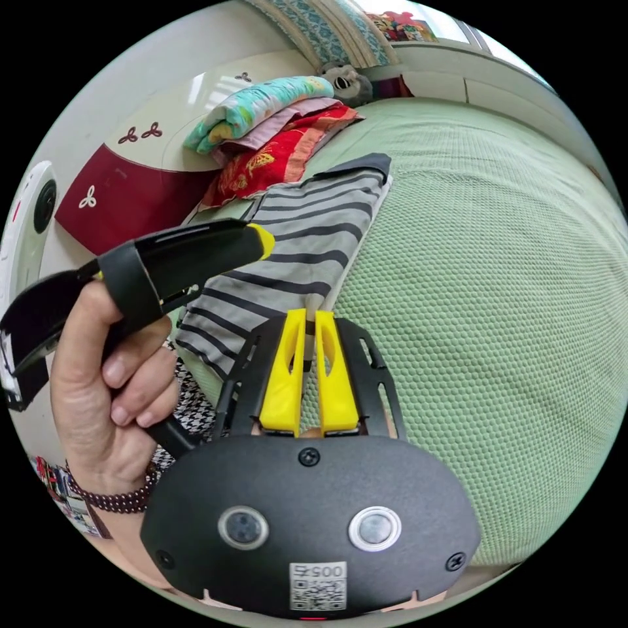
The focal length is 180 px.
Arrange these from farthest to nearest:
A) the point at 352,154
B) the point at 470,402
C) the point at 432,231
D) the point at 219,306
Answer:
the point at 352,154, the point at 219,306, the point at 432,231, the point at 470,402

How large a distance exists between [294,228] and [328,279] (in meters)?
0.111

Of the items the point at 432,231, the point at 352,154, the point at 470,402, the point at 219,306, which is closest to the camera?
the point at 470,402

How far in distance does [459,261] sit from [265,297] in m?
0.226

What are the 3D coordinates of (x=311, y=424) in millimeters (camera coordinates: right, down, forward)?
(-5, 112, 172)

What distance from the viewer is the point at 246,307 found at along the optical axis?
0.747 ft

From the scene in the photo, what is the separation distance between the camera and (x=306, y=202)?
10.26 inches

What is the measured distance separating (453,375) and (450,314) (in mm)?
55

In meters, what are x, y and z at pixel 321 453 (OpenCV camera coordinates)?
(0.001, 0.041, 0.046)

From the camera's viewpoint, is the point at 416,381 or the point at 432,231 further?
the point at 432,231

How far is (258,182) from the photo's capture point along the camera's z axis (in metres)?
0.399

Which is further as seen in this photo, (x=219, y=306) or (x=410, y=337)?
(x=219, y=306)

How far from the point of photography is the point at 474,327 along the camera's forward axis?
131mm

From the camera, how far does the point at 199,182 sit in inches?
19.29

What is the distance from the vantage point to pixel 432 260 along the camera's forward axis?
0.544 feet

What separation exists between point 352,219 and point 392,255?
64mm

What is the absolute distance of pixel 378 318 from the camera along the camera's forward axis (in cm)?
17.4

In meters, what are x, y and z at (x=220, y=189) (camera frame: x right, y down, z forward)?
(-0.347, -0.458, 0.510)

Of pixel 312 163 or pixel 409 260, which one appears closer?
pixel 409 260

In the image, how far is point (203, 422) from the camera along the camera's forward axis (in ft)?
1.501

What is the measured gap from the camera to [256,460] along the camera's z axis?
43 mm

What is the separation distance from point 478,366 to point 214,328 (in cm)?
31.9

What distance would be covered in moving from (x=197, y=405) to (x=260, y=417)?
567 mm
